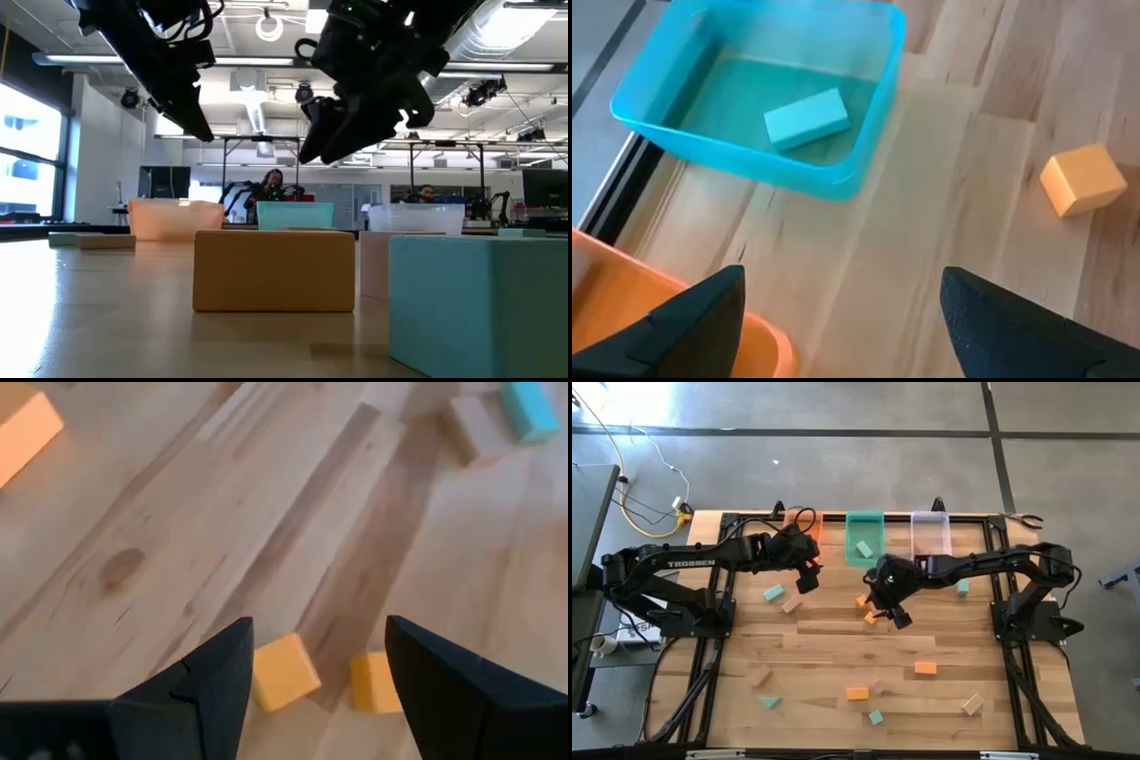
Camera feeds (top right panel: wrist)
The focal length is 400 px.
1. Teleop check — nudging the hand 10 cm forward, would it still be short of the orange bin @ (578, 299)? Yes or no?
Yes.
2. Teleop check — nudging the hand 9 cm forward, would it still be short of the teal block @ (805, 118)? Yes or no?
Yes.
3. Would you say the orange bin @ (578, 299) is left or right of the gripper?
Left.
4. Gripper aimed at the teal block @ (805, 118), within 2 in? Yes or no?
Yes.
